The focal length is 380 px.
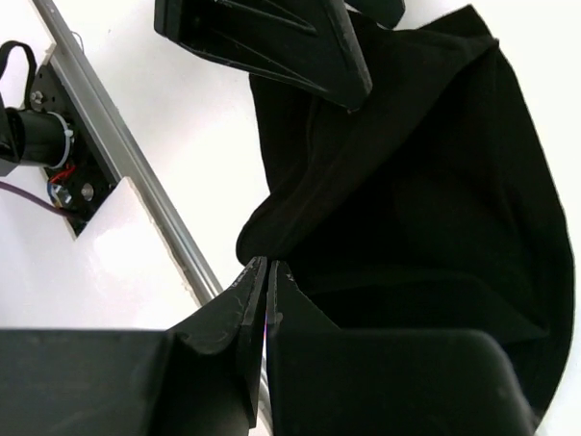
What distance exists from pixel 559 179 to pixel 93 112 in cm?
45.6

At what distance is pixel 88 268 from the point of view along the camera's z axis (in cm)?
46.0

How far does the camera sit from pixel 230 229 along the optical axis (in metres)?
0.349

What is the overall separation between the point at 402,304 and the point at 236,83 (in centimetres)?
23.1

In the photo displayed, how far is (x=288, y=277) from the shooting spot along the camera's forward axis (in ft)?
0.394

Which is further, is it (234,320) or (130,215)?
(130,215)

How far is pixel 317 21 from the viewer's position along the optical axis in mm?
146

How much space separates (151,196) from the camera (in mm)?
400

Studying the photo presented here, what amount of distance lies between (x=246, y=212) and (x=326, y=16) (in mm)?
213

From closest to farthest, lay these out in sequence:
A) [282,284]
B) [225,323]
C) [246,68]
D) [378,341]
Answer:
1. [378,341]
2. [225,323]
3. [282,284]
4. [246,68]

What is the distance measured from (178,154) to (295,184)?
152mm

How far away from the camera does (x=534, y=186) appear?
0.753 ft

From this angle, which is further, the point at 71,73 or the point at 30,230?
the point at 30,230

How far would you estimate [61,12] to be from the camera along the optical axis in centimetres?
45.5

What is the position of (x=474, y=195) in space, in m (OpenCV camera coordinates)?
(0.119, -0.014, 0.244)

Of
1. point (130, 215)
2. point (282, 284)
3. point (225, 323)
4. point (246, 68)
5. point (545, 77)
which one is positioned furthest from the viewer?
point (130, 215)

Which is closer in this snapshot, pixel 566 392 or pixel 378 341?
pixel 378 341

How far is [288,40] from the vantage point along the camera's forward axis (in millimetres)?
155

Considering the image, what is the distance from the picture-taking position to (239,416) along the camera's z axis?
7.6cm

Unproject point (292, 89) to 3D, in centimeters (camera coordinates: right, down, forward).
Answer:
(0.2, -10.0, 29.5)

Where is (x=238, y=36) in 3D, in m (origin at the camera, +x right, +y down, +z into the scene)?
(-0.022, -0.077, 0.159)

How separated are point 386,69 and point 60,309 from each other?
0.504 m

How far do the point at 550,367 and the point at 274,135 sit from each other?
247 mm
